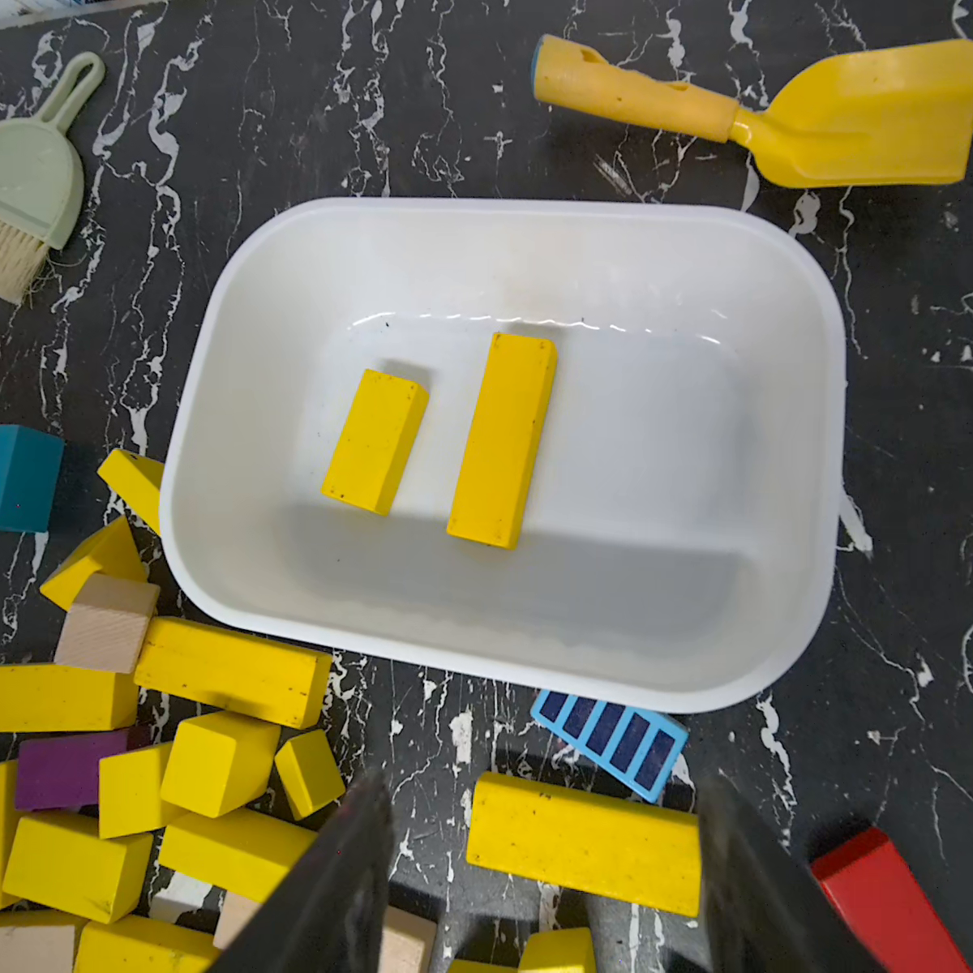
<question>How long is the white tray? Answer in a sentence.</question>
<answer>In the real world, the longest dimension of the white tray is about 24.4 centimeters.</answer>
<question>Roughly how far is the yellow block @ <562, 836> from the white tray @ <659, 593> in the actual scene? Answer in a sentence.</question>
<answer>The direct distance between the yellow block @ <562, 836> and the white tray @ <659, 593> works out to 9.7 centimeters.</answer>
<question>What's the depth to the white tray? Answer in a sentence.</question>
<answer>From the viewpoint of this photo, the white tray is 23.4 centimeters away.</answer>
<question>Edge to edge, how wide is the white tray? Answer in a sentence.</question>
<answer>The white tray has a width of 16.2 centimeters.</answer>
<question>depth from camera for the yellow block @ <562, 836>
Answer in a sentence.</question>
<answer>From the lens, the yellow block @ <562, 836> is about 21.2 centimeters away.</answer>
